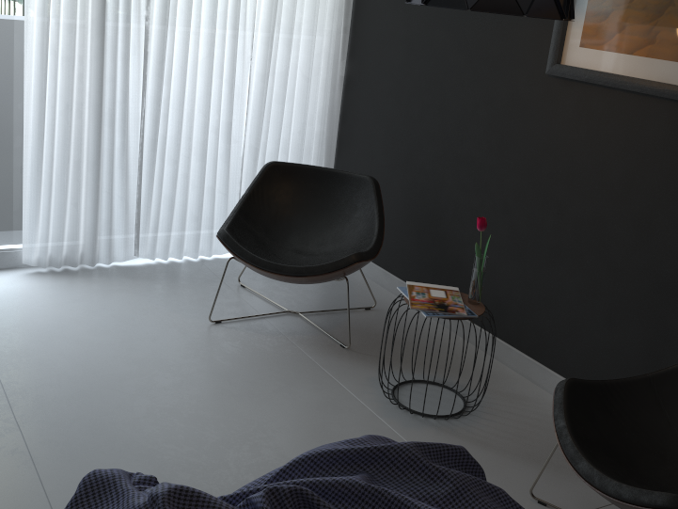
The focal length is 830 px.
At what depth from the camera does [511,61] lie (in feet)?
12.3

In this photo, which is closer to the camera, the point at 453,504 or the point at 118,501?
the point at 118,501

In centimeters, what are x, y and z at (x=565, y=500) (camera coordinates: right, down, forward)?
(77, 84, 292)

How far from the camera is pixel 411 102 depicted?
173 inches

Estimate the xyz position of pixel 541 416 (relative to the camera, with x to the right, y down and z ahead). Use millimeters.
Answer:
(826, 661, 3478)

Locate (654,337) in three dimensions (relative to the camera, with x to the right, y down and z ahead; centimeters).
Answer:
(119, 31, 322)

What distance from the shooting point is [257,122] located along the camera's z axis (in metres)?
4.69

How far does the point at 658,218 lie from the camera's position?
3.16 metres

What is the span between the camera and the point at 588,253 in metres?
3.46

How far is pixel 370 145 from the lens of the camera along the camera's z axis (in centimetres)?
474

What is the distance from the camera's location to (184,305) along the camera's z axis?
4.13 meters

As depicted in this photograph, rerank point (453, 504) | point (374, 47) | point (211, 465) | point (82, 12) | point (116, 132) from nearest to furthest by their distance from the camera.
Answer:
point (453, 504), point (211, 465), point (82, 12), point (116, 132), point (374, 47)

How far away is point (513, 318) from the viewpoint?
385 cm

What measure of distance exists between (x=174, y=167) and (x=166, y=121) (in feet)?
0.85

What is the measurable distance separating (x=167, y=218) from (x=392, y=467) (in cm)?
304

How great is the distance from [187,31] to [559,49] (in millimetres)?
1924

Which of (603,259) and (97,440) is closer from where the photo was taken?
(97,440)

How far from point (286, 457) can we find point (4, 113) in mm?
2367

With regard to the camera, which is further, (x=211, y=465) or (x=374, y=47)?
(x=374, y=47)

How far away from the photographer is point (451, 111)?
411cm

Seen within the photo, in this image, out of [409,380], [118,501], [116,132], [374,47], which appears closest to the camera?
[118,501]

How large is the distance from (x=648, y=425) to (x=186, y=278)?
2541 millimetres

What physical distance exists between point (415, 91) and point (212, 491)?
8.04ft
